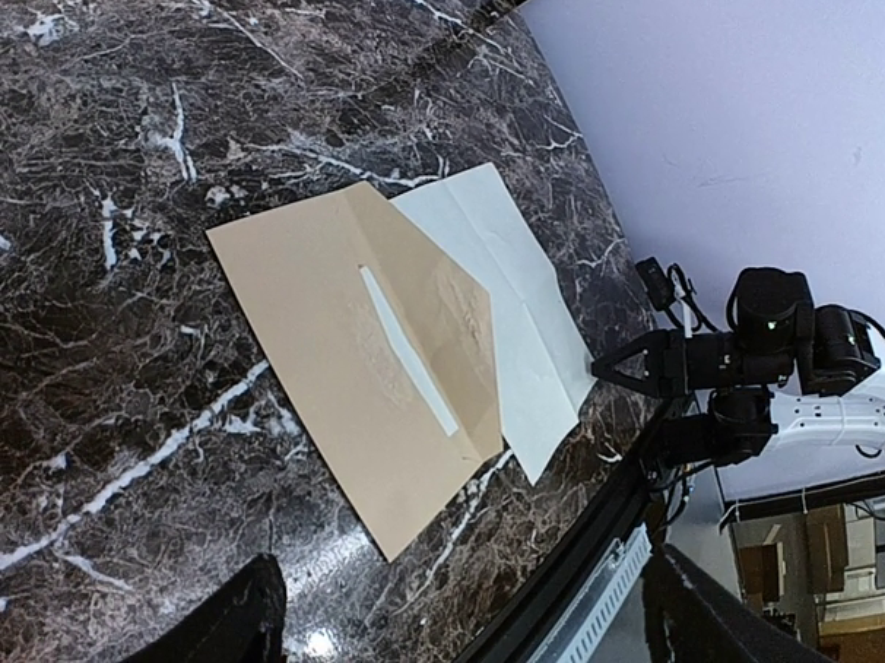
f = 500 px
the envelope at column 371, row 326 forward distance from tips along the gripper's pointing direction - 22.1 cm
TCP lateral offset to the envelope at column 371, row 326 - 5.6 cm to the left
